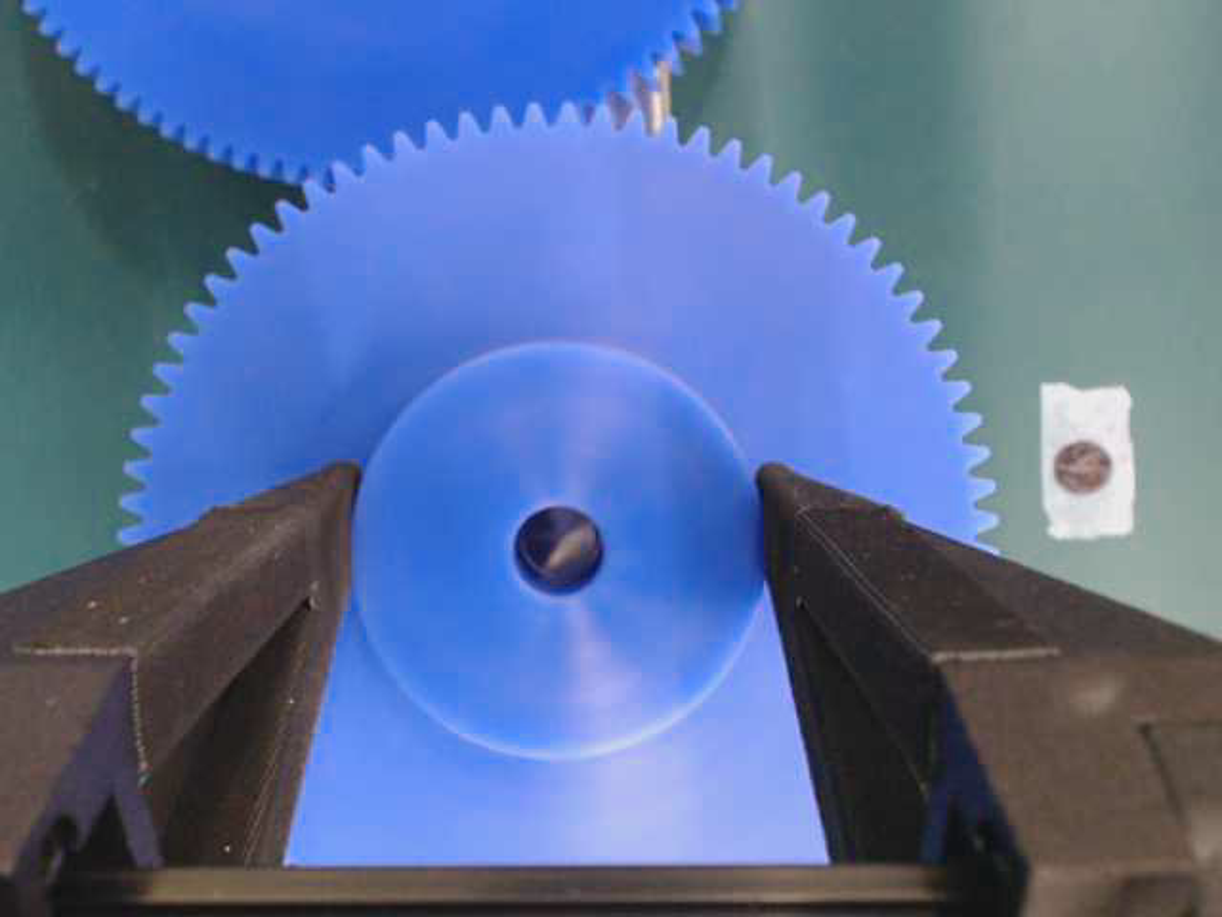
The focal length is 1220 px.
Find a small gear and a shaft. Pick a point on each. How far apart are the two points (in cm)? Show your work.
Small gear: pixel (575, 287), depth ≈ 16.4 cm
Shaft: pixel (558, 547), depth ≈ 15.6 cm
Gap in the image plane ≈ 3.4 cm
Depth gap = 16.4 - 15.6 = 0.8 cm
Straight-line distance = sqrt(gap in the image plane^2 + depth gap^2) = sqrt(3.4^2 + 0.8^2) = 3.5 cm
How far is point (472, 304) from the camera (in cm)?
16.2
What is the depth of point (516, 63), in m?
0.19
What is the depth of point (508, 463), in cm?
15.3
